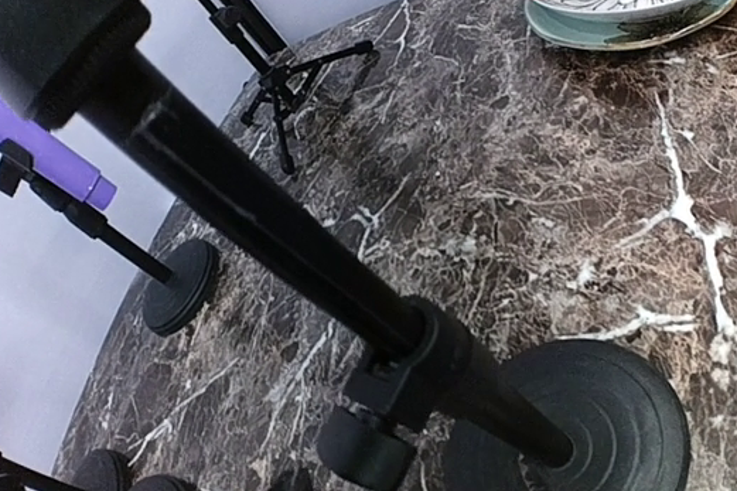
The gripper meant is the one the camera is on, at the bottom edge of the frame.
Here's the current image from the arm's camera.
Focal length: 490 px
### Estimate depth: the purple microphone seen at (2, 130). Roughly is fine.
28 cm

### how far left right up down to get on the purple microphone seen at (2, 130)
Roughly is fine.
left: 31 cm, up: 4 cm

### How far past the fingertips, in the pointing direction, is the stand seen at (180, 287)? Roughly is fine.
31 cm

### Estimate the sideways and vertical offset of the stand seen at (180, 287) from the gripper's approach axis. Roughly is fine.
left: 21 cm, down: 14 cm

